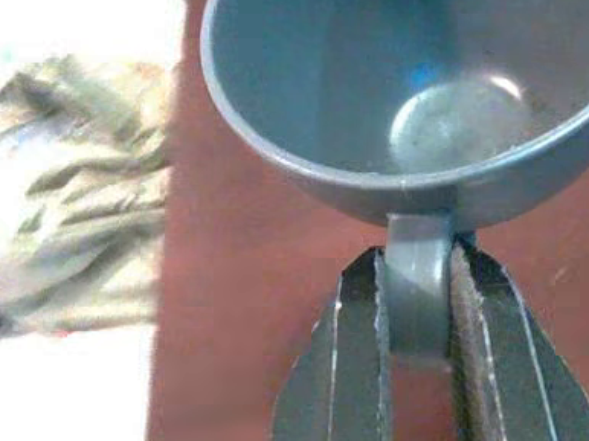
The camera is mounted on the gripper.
Estimate depth: the grey-blue cup at (444, 31). (in m) Round it. Number only.
Answer:
0.17
The grey-blue cup at (444, 31) from pixel (478, 399), distance? (in m) Round it. Number only.
Answer:
0.12
Where along the depth axis is pixel (389, 74), counting from the camera? (in m) Round it. Number only.
Answer:
0.17
What depth would a depth sensor at the camera report for pixel (345, 431)? (in m) Round it. Number only.
Answer:
0.07
how far away is pixel (510, 188) from pixel (370, 395)
(in m) Round it. Number only.
Answer:
0.04
In terms of distance from the camera, by what margin does pixel (453, 220) exceed pixel (478, 399)? (in m) Round it. Number only.
Answer:
0.03
how far is it pixel (389, 74) to pixel (321, 408)
(in m) Round it. Number only.
Answer:
0.12
